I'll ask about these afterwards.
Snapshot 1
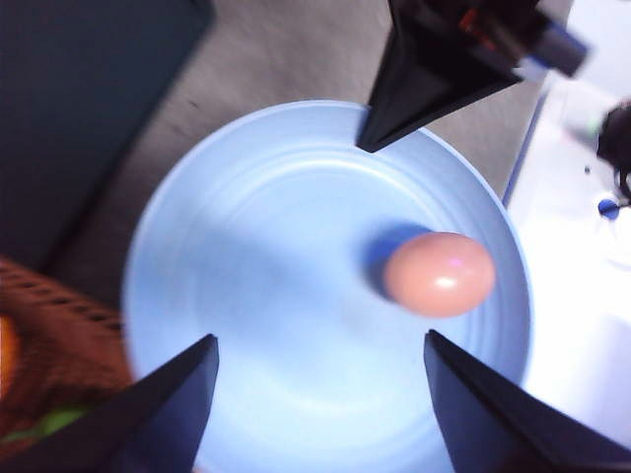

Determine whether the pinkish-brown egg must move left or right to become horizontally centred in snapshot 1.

Left

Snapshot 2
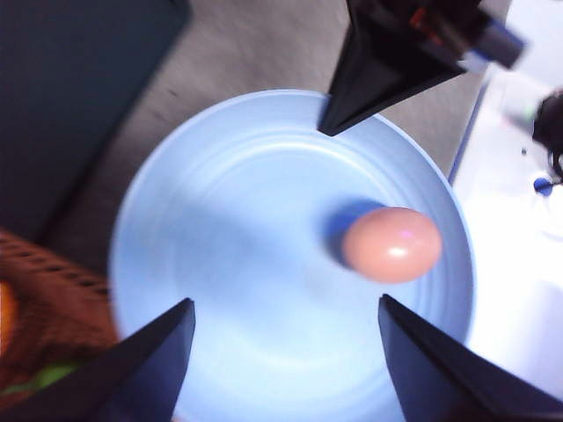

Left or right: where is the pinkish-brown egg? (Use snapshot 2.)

Right

